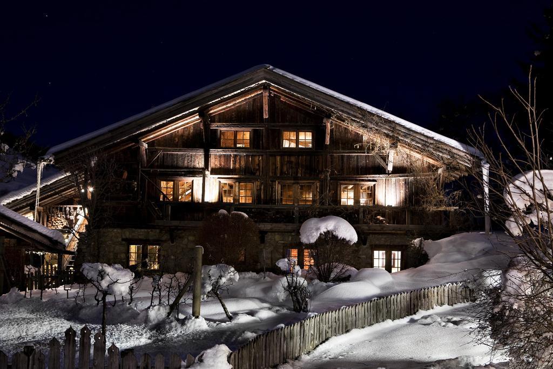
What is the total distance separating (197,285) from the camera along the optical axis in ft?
40.0

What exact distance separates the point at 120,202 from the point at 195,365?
1668cm

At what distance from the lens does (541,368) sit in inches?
261

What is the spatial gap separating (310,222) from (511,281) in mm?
11043

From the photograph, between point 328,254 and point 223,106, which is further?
point 223,106

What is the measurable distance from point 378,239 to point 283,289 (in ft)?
24.6

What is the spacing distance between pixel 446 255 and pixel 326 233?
5.06 metres

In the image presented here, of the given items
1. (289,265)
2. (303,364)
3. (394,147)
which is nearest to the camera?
(303,364)

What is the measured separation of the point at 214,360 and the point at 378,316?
7.26m

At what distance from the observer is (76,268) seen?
19719 mm

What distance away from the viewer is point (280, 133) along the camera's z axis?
22969mm

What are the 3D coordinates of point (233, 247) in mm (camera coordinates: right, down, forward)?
(-1749, 2542, 19125)

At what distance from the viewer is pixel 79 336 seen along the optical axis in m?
11.1

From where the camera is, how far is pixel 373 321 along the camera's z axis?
42.8ft

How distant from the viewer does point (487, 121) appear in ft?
122

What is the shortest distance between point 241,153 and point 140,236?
20.1ft

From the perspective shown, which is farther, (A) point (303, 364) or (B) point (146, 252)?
(B) point (146, 252)

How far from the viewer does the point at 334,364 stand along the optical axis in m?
9.80

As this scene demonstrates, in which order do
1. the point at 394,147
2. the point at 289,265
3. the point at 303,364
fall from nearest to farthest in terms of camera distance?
the point at 303,364 → the point at 289,265 → the point at 394,147

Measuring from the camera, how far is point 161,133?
2312 centimetres

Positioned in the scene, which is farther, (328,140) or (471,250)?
(328,140)

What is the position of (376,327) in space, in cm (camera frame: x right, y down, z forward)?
(271, 387, 1285)

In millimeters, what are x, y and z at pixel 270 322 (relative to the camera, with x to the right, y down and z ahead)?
(-154, 3741, 12914)
